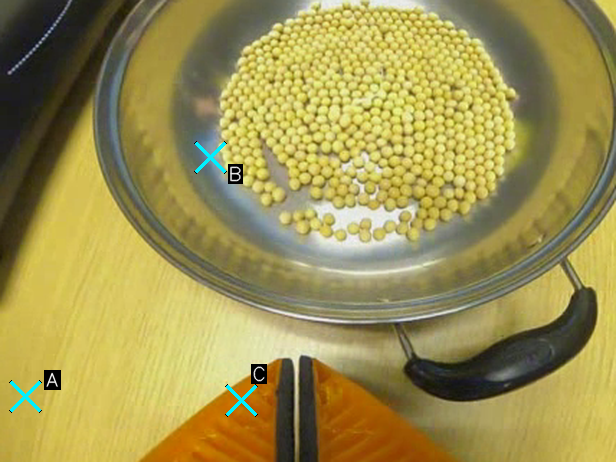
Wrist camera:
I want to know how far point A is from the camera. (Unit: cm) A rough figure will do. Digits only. 24
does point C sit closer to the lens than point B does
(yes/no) Yes.
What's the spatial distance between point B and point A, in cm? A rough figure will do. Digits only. 21
